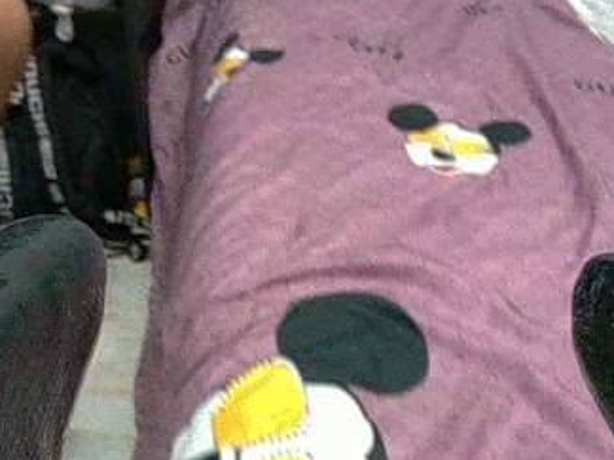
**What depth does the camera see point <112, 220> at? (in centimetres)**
Around 120.1 centimetres.

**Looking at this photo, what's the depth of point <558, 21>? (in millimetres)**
It's 968 millimetres away.

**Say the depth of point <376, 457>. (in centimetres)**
That's 43.8 centimetres.

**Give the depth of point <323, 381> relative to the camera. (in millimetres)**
Looks like 489 millimetres.

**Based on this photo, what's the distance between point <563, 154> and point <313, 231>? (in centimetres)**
I'd say 25.9 centimetres.

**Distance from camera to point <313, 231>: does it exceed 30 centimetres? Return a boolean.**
true

